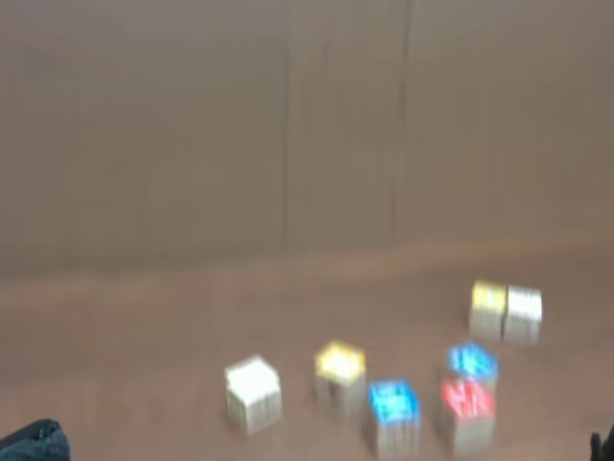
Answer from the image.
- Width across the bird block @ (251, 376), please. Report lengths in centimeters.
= 3.7
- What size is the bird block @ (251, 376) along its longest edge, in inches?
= 2.0
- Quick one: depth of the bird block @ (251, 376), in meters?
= 0.372
